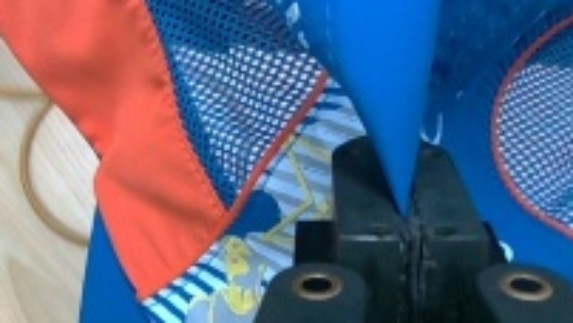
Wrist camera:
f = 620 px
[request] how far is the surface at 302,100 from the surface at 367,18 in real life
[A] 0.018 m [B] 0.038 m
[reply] [B]
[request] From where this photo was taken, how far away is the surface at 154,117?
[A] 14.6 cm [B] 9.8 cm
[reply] [A]
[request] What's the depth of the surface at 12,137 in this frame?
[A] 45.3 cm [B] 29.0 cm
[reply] [A]
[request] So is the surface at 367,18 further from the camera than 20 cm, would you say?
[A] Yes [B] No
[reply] [B]
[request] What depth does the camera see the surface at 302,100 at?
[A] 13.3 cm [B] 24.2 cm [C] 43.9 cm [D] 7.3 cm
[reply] [A]
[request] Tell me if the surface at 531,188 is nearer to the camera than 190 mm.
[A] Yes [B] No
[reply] [A]
